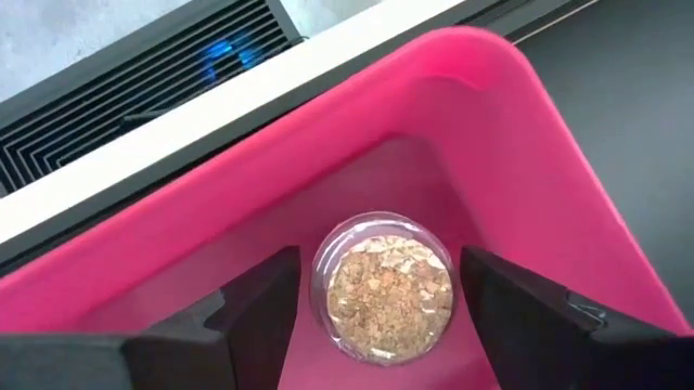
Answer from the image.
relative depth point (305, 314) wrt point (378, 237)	4.9 cm
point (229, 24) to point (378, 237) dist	45.2 cm
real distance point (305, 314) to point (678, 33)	20.3 cm
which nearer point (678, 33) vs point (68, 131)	Point (678, 33)
